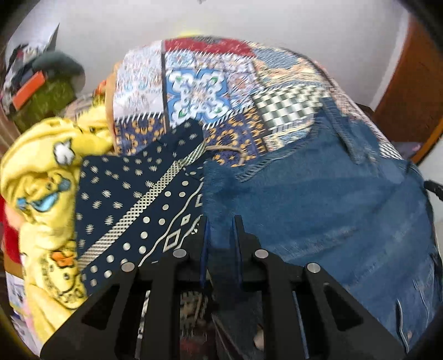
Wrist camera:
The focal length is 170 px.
Operator: Please report how much more distance separates the camera from the spot at (354, 168) than from the blue denim jacket at (326, 204). Answer in centimeters.
Robot: 2.4 centimetres
Operator: In terms of distance from the camera, does the navy patterned cloth at (133, 199) exceed the patchwork bedspread at (199, 83)?
A: No
B: Yes
Robot: A
Operator: Measured from the camera, is the spot at (290, 150) farther than the spot at (132, 81)?
A: No
B: Yes
Robot: A
Operator: From where this photo was taken, how far away is the spot at (146, 180)?
A: 20.9 centimetres
B: 9.9 centimetres
Robot: A
